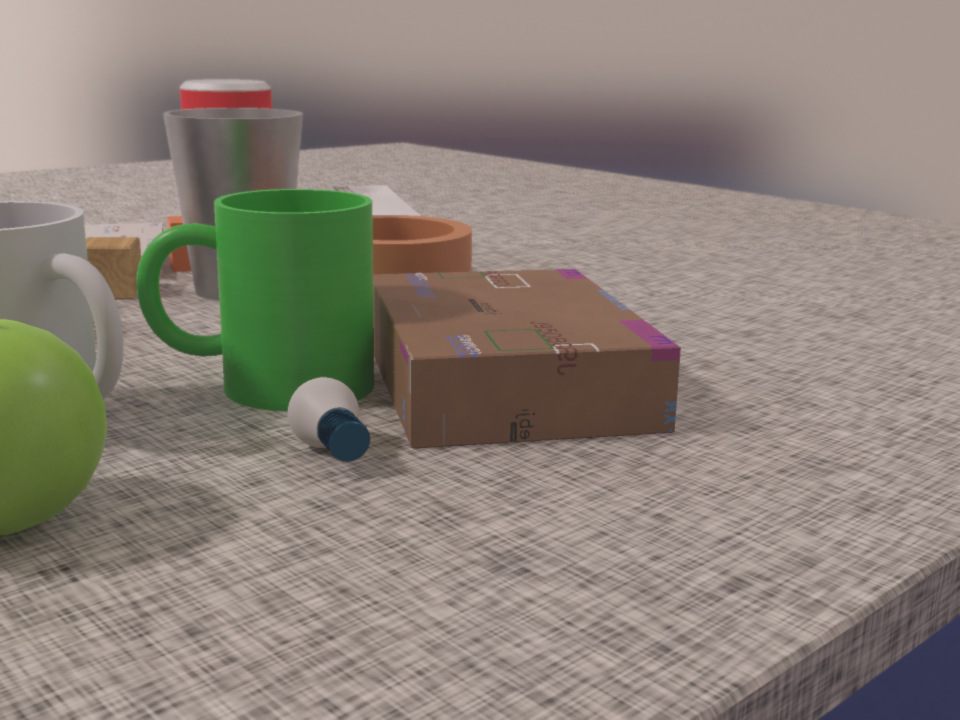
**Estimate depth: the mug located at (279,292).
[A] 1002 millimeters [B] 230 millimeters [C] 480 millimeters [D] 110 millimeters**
C

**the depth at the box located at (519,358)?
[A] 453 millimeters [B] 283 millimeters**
A

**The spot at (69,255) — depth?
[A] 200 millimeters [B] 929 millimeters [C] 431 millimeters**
C

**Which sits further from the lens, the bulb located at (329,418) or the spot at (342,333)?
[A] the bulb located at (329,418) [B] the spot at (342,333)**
B

